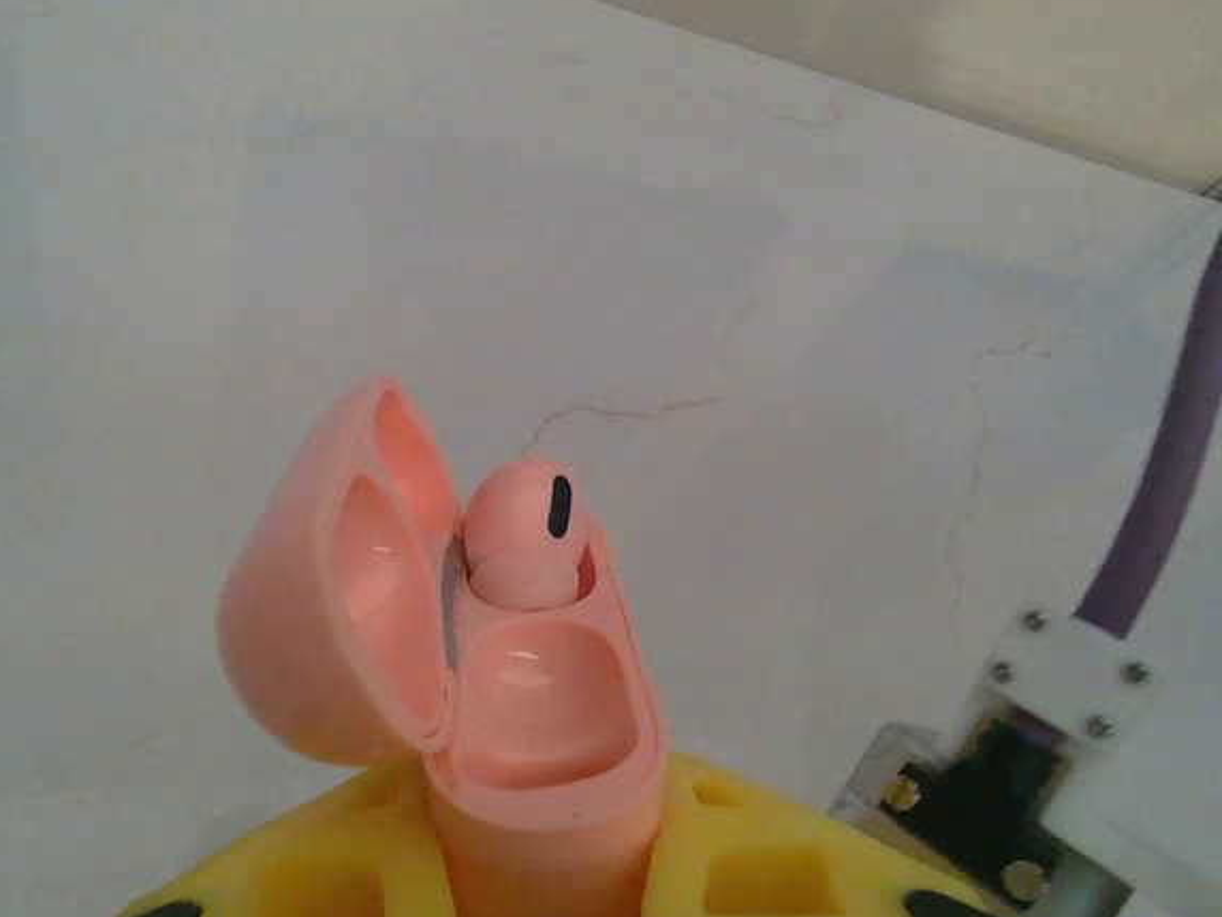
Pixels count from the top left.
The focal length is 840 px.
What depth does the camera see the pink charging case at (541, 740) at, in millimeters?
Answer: 79
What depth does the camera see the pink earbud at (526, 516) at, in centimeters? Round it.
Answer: 10
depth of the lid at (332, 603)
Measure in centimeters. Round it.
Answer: 6
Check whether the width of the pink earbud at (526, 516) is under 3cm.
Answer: Yes
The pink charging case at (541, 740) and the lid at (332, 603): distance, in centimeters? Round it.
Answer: 3
